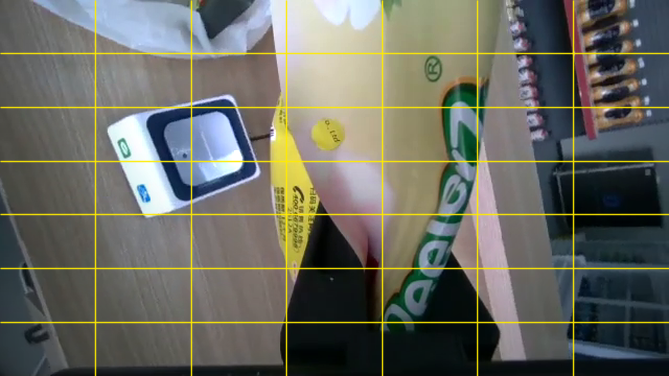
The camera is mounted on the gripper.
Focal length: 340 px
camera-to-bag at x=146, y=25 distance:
30.6 cm
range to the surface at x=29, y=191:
29.0 cm
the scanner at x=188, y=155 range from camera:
32.4 cm
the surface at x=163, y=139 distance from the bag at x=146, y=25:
10.3 cm
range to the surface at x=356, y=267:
7.9 cm
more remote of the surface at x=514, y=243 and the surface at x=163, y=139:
the surface at x=514, y=243
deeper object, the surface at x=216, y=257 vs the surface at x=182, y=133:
the surface at x=216, y=257
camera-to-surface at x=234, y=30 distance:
37.7 cm
